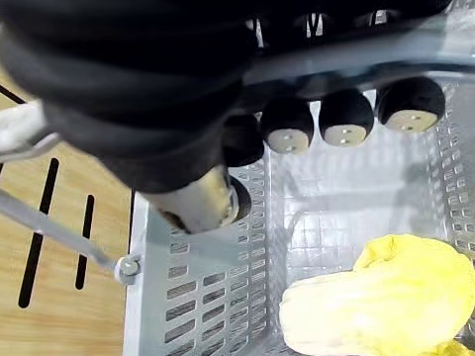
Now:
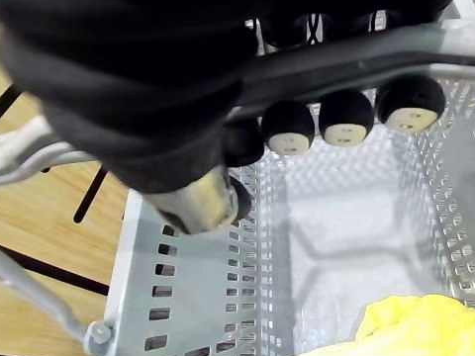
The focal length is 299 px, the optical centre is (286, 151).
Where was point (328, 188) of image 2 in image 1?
[295, 180]
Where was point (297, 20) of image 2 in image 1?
on the gripper
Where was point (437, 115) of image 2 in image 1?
on the gripper
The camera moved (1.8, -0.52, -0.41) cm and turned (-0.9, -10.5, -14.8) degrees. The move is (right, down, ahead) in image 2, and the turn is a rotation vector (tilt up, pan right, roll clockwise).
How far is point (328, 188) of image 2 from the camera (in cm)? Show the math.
Same point in image 1: (295, 180)
Lens distortion: small
With the camera's turn undone = (295, 180) rotated by (0.9, 10.5, 14.8) degrees = (343, 184)
Disparity in x = 343 - 328 = 15 px
Pixels from centre = 343 - 286 = 57 px
Depth = (focal length · move right - pixels from centre · move ahead) / disparity = (299 · 1.8 - 57 · (-0.41)) / 15 = (538.2 - (-23.37)) / 15 = 561.57 / 15 = 37.4 cm
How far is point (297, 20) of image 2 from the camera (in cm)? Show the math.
Same point in image 1: it moves with the camera, so can't triangulate
Estimated depth ≈ 8.0 cm
